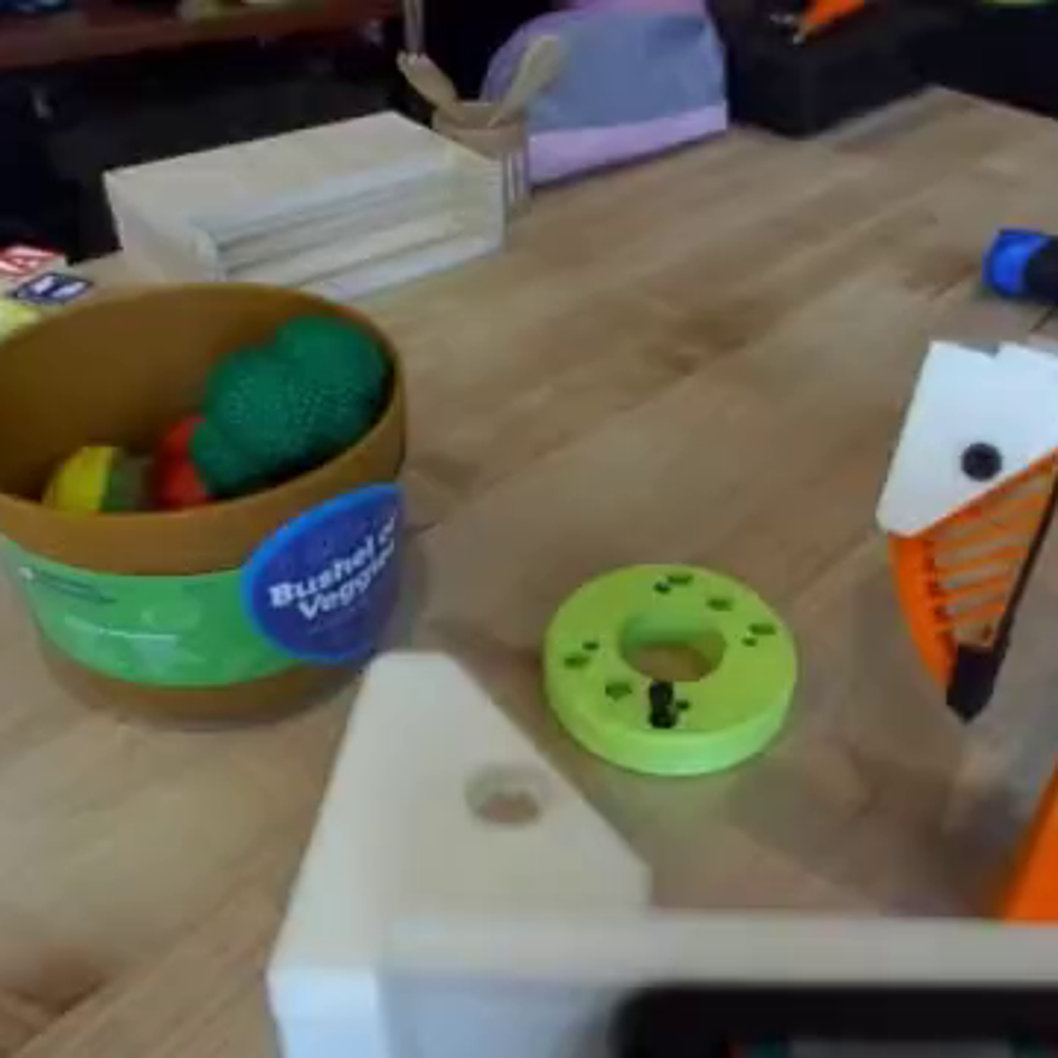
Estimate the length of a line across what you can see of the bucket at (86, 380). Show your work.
Real span ≈ 15.8 cm
Edges: (170, 286), (170, 718)
Apparent span = 718 - 286 = 432 px
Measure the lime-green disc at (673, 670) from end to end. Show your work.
Real span ≈ 8.8 cm
Edges: (545, 670), (794, 670)
Apparent span = 794 - 545 = 249 px
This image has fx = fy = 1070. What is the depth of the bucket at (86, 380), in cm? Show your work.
Distance = focal length * real span / apparent span = 1070 * 15.8 / 432 = 39.1 cm
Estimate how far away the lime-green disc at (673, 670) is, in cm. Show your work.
Distance = focal length * real span / apparent span = 1070 * 8.8 / 249 = 37.8 cm
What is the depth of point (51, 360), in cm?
37.5
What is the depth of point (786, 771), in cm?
36.6
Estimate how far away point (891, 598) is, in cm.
43.6
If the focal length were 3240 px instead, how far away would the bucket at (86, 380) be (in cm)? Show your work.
Distance = focal length * real span / apparent span = 3240 * 15.8 / 432 = 118.5 cm
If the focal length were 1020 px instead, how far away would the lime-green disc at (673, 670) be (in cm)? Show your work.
Distance = focal length * real span / apparent span = 1020 * 8.8 / 249 = 36.0 cm
